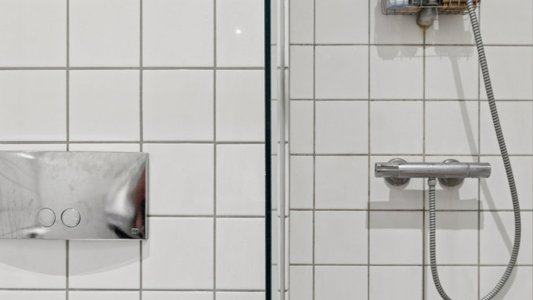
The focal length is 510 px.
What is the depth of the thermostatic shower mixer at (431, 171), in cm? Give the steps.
Opposite edges: (374, 172), (490, 173)
True span: about 31.1 cm
Span in pixels = sqrt((490 - 374)^2 + (173 - 172)^2) = 116 px
Depth = focal length * true span / span in pixels = 510 * 31.1 / 116 = 136.7 cm
